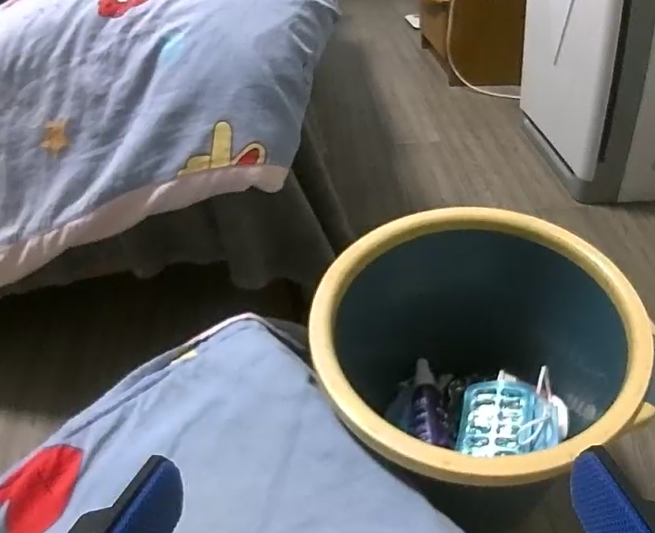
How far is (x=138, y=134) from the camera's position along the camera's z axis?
0.41m

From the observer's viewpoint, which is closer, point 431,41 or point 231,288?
point 231,288

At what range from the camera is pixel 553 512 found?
1.473 feet

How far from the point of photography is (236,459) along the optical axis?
12.05 inches

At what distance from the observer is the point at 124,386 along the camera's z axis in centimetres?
36.3

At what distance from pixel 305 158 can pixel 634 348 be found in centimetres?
40.0

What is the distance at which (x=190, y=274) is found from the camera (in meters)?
0.83

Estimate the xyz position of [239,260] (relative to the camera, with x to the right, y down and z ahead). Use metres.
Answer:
(-0.105, -0.008, 0.573)

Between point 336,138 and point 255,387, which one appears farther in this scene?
point 336,138

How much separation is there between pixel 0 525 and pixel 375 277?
1.236ft

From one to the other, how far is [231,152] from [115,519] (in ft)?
1.08

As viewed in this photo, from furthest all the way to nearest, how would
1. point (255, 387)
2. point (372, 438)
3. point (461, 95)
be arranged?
point (461, 95) > point (255, 387) > point (372, 438)

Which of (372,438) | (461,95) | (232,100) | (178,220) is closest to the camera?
(372,438)

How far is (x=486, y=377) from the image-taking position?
1.675 ft

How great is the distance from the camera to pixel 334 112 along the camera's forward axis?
4.229ft

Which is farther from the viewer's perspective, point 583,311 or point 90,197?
point 90,197

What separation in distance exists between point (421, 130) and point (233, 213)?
756 mm

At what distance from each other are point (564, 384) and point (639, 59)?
0.61 meters

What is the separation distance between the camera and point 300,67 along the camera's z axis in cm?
39.3

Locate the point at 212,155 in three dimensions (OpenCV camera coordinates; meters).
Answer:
(-0.094, -0.091, 0.382)

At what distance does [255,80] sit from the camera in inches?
14.70

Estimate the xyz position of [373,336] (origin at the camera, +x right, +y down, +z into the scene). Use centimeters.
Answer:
(4.3, 6.5, 45.1)

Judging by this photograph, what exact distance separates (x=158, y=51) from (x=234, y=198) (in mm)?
186
